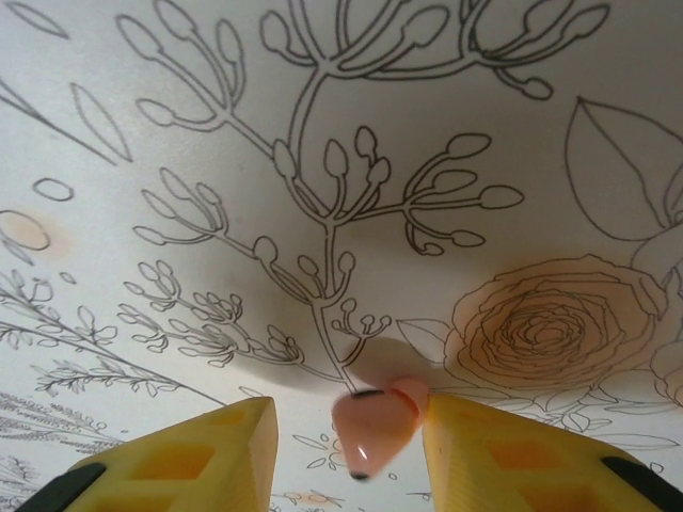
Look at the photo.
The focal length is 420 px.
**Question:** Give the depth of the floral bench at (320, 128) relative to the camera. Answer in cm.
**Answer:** roughly 5.5cm

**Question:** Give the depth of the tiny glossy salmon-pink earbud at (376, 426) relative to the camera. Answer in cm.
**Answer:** roughly 8.5cm

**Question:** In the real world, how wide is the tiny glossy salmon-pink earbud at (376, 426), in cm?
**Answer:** roughly 1.4cm

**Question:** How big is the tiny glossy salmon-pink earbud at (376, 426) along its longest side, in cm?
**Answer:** roughly 1.9cm

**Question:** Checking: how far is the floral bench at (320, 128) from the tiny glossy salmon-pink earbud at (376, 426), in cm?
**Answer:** roughly 6.0cm

